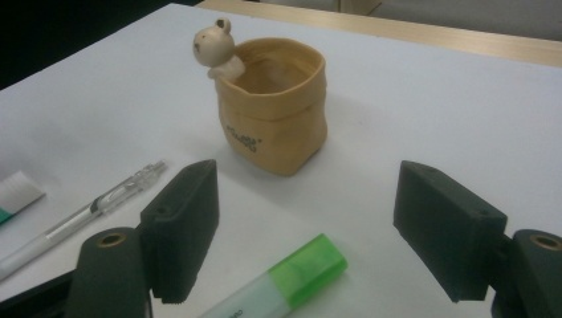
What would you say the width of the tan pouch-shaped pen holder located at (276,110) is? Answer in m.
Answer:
0.07m
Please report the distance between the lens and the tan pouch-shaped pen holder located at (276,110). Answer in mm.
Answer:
174mm
